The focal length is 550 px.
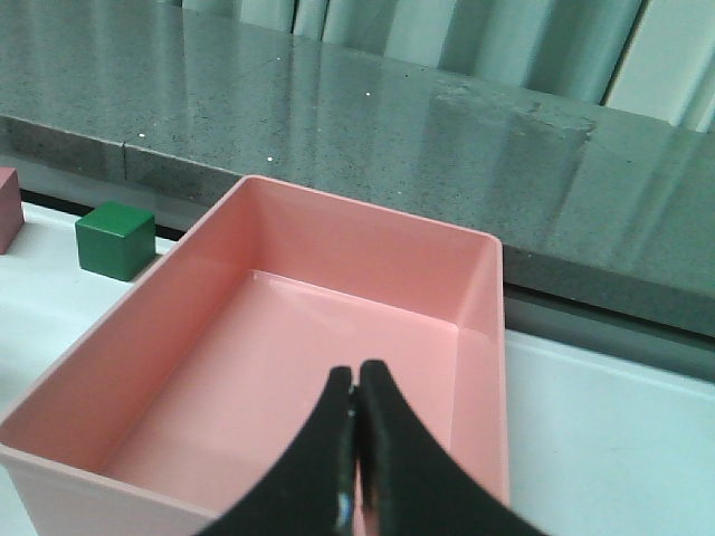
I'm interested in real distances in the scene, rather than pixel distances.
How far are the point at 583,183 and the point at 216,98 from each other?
1.507ft

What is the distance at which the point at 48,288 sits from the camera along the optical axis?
48.6cm

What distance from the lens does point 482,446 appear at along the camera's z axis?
333 mm

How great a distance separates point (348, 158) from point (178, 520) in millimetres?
433

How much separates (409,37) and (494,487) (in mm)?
936

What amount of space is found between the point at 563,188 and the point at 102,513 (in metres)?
0.569

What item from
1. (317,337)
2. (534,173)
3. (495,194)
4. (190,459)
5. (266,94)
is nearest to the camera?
(190,459)

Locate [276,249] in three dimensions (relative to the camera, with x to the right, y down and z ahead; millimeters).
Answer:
(-75, -5, 536)

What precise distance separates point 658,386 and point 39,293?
0.566 metres

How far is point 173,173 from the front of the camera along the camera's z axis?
1.748 feet

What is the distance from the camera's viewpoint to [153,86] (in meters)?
0.673

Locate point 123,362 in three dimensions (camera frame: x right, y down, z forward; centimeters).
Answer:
(-14.4, 6.7, 34.6)

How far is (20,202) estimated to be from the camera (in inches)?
21.44

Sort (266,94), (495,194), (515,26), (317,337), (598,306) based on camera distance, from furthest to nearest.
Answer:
1. (515,26)
2. (266,94)
3. (495,194)
4. (598,306)
5. (317,337)

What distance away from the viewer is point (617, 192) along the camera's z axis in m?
0.665

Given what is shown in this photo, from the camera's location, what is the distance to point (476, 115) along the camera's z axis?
33.04 inches

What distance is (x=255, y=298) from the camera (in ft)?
1.688

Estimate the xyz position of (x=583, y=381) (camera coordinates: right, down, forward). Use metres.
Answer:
(0.210, 0.115, 0.507)

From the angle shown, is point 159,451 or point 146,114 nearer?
point 159,451

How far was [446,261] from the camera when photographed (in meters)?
0.505

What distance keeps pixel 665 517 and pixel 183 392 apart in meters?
0.360

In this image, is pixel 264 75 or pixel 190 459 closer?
pixel 190 459

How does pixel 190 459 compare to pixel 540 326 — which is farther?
pixel 540 326
